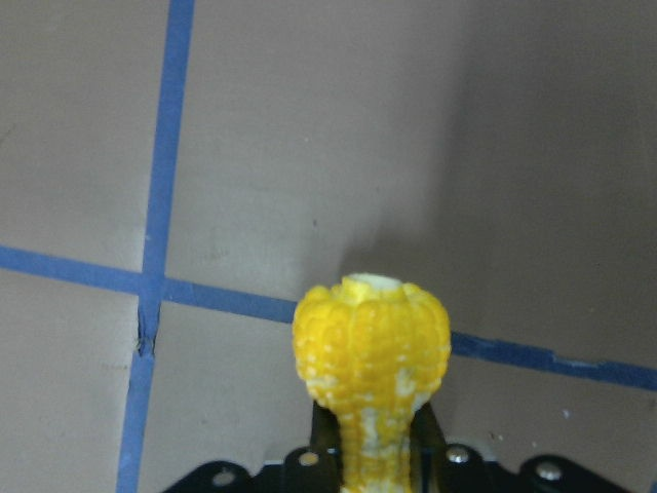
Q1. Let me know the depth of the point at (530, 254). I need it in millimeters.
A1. It's about 198 mm away.

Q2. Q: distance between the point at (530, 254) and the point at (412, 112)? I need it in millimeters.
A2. Around 76 mm.

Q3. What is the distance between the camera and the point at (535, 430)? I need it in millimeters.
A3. Around 209 mm.

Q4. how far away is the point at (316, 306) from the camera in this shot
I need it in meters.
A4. Roughly 0.144 m from the viewpoint.

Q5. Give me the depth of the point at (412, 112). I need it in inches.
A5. That's 7.5 in.

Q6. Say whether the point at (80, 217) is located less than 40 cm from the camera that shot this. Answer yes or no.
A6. Yes

